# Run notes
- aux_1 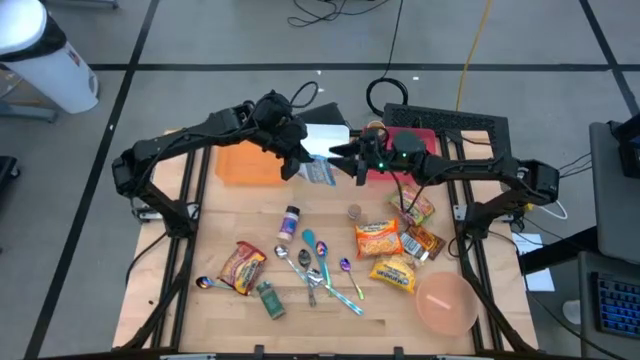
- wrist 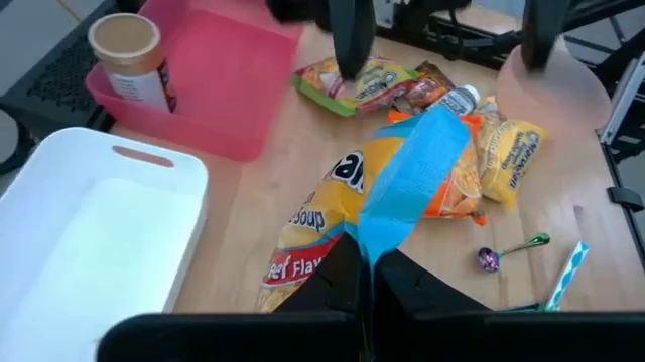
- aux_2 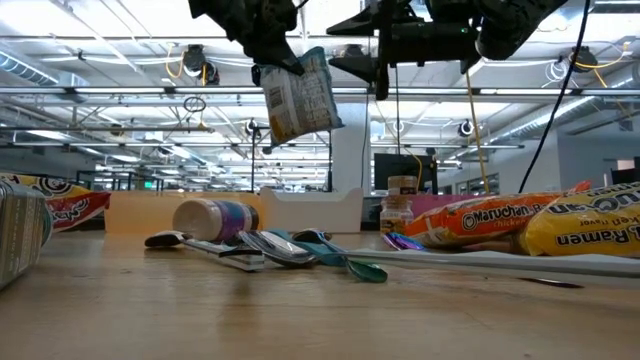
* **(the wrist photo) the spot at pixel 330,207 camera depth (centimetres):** 11
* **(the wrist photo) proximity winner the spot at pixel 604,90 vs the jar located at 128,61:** jar located at 128,61
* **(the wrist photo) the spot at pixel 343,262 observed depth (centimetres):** 8
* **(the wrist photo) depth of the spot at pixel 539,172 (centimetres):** 49
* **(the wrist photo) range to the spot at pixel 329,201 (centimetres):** 11
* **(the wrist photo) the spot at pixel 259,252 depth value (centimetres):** 35
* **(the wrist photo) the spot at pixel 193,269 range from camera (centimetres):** 33
